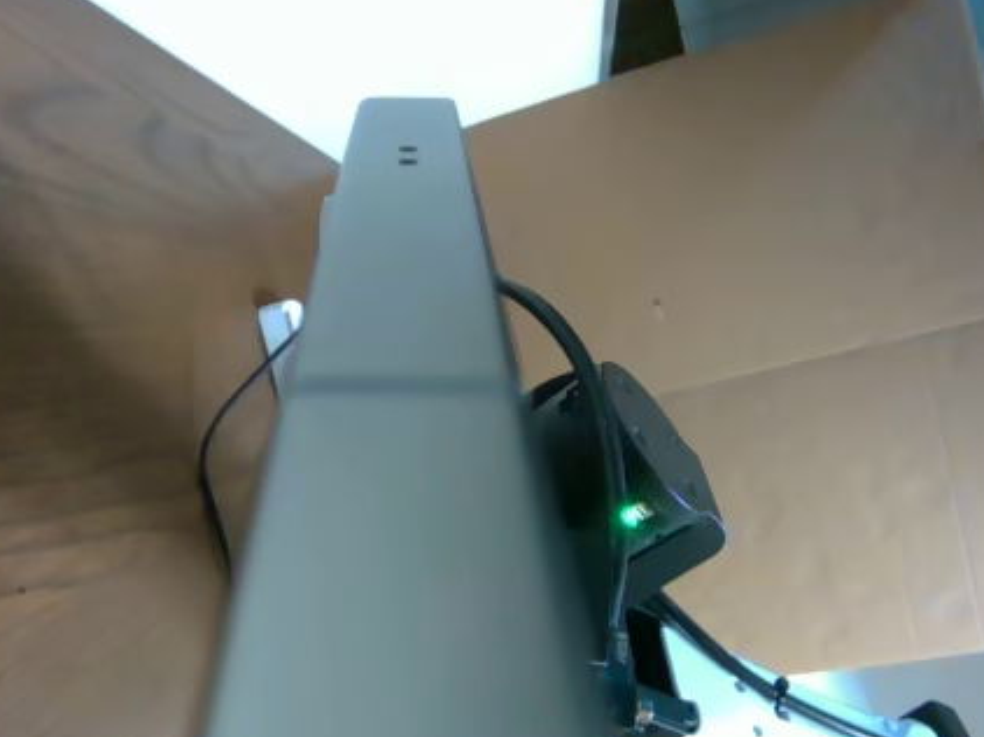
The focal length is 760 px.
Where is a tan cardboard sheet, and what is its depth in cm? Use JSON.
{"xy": [880, 451], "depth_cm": 95.5}
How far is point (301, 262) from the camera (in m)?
0.805
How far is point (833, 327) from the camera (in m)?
0.947
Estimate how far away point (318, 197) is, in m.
0.921
